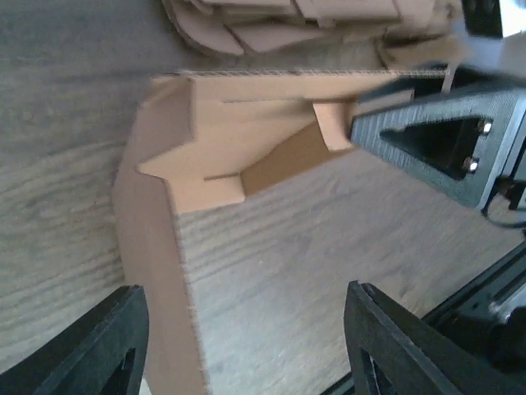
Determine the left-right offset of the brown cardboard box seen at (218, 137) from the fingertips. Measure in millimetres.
It's 18 mm left.
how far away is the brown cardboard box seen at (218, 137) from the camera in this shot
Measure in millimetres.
Roughly 247 mm from the viewpoint.
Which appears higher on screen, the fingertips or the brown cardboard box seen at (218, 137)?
In the camera image, the brown cardboard box seen at (218, 137) appears higher than the fingertips.
